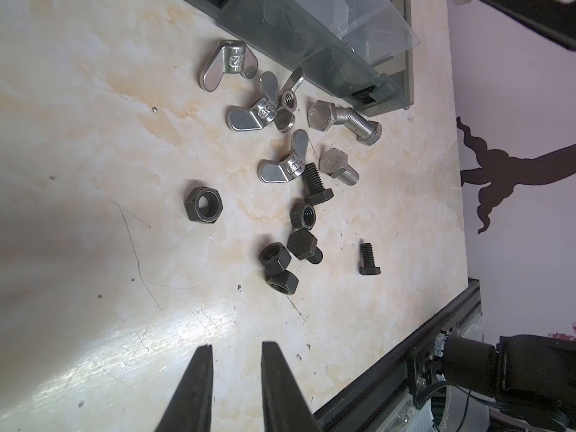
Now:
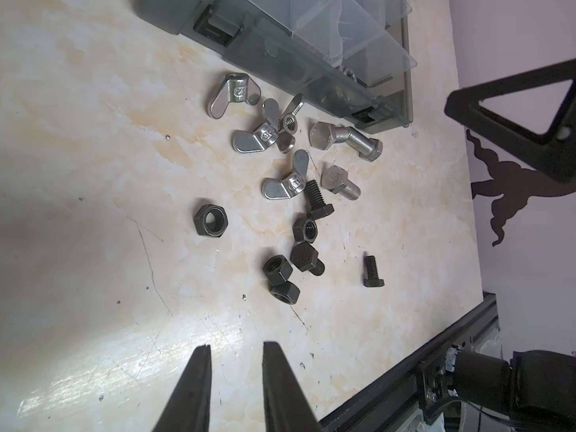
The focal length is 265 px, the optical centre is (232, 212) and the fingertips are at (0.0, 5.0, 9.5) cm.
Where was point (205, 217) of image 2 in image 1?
[197, 201]
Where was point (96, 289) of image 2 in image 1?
[73, 282]
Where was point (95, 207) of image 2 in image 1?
[70, 187]
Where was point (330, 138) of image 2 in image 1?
[330, 119]
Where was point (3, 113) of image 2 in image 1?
out of view
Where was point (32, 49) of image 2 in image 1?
out of view
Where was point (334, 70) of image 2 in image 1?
[338, 41]
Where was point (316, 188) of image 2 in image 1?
[315, 171]
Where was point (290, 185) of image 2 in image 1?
[289, 167]
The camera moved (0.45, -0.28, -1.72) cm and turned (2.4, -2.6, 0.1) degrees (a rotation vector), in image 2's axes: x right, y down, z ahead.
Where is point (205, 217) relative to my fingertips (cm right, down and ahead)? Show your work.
Match in image 1: (197, 201)
Lens distortion: small
Corrected for the turn = (197, 201) rotated by (-2.4, 2.6, -0.1) degrees = (209, 212)
Shift in y = 212 - 217 = -5 px, too small to triangulate
Estimated depth: about 17.7 cm
Right of the camera = (x - centre x) * depth / focal length = (205 - 232) * 17.7 / 265 = -1.8 cm
Down from the camera = (y - centre y) * depth / focal length = (217 - 212) * 17.7 / 265 = 0.3 cm
From the fingertips = (right, down, depth) - fingertips = (-1.8, 0.3, 17.7) - (0.0, 5.0, 9.5) = (-1.8, -4.7, 8.2) cm
If I closed now, would that point be between the fingertips? no
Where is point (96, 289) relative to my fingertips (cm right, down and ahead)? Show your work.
Match in image 1: (73, 282)
Lens distortion: small, but non-square pixels can throw off triangulation
Estimated depth: about 14.6 cm
Right of the camera: about -7.5 cm
Down from the camera: about 4.0 cm
From the fingertips = (right, down, depth) - fingertips = (-7.5, 4.0, 14.6) - (0.0, 5.0, 9.5) = (-7.5, -1.0, 5.1) cm
If I closed now, would that point be between the fingertips? no
